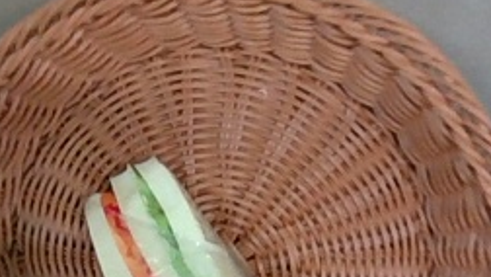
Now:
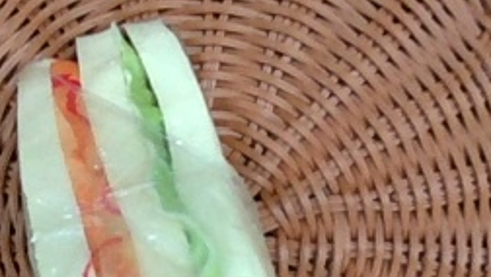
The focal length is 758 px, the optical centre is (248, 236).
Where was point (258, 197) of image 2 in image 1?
[237, 240]
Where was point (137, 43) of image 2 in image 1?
[145, 177]
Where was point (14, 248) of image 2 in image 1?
out of view
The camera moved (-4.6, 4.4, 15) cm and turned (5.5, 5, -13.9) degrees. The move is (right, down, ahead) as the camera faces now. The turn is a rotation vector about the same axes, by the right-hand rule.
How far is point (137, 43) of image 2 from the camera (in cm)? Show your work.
Same point in image 1: (145, 177)
Lens distortion: small
Corrected for the turn = (145, 177) rotated by (-5.5, -5, 13.9) degrees = (87, 218)
Parallax in y = 218 - 43 = 175 px
Pixels from centre = 218 - 236 = -18 px
Depth = (focal length · move down - pixels from centre · move ahead) / parallax = (758 · 4.4 - (-18) · 15) / 175 = (3335.2 - (-270)) / 175 = 3605.2 / 175 = 20.6 cm
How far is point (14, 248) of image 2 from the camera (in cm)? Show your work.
Same point in image 1: out of view, so can't triangulate
Estimated depth ≈ 24.1 cm
